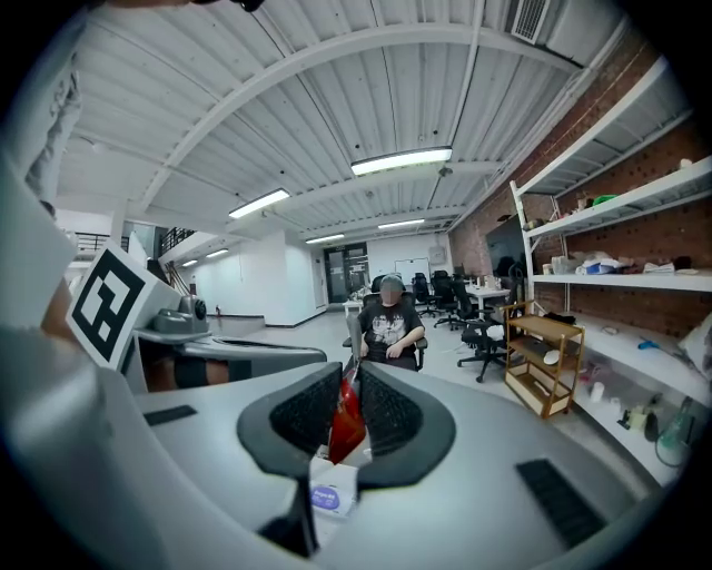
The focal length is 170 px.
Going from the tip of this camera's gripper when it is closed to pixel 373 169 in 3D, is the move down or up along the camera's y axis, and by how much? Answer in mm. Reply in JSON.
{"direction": "up", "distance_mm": 1432}

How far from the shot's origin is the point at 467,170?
80.66 inches

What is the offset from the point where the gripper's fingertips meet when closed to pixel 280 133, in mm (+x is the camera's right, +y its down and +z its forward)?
(-802, -1743, 1332)

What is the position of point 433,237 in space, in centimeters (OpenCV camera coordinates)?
(238.2, -132.8, 459.9)

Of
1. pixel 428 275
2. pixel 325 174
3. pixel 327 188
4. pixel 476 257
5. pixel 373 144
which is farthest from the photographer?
pixel 428 275

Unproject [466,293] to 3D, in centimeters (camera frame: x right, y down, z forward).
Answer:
(190.1, 17.9, 248.7)

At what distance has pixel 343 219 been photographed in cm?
445.6

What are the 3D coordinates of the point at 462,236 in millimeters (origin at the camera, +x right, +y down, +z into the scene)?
(3069, -1290, 4138)

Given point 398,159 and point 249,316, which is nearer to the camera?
point 398,159

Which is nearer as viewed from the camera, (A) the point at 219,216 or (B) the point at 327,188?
(B) the point at 327,188

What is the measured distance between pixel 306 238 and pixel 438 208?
3.909 meters

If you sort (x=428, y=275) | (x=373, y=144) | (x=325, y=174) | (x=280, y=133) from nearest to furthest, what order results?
(x=280, y=133)
(x=373, y=144)
(x=325, y=174)
(x=428, y=275)

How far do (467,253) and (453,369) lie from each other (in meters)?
3.420

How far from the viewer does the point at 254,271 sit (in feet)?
15.238

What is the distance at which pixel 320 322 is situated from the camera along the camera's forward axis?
4.975 meters

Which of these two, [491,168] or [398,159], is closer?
[398,159]

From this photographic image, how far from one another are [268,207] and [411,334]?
11.154 ft

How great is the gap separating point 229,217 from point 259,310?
108.33 inches

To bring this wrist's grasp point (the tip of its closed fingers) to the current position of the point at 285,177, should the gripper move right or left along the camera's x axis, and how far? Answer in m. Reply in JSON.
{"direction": "left", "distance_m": 1.049}

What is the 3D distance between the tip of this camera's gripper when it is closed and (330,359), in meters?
2.580

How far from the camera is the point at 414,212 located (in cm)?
416.6

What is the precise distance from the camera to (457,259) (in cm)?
432.0

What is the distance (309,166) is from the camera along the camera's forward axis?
2141mm

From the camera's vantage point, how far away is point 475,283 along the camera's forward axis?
3.365 meters

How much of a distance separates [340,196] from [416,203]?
1876 mm

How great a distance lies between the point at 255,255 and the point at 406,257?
14.799ft

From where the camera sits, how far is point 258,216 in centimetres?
318.2
